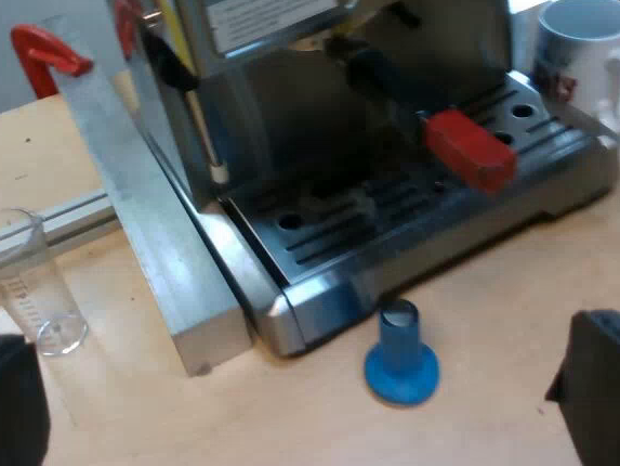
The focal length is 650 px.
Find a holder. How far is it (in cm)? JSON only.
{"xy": [393, 87], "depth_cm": 36.0}
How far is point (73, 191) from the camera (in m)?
0.66
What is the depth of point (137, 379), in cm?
48.5
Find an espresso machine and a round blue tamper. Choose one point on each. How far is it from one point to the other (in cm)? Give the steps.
Espresso machine: at (279, 98), depth ≈ 50.7 cm
Round blue tamper: at (401, 356), depth ≈ 41.6 cm
Difference across the image ≈ 19.7 cm
Depth difference = 50.7 − 41.6 = 9.1 cm
Distance = √(difference across the image² + depth difference²) = √(19.7² + 9.1²) = 21.7 cm
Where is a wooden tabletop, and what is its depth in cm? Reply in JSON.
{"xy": [496, 314], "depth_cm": 47.9}
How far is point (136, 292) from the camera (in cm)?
54.8
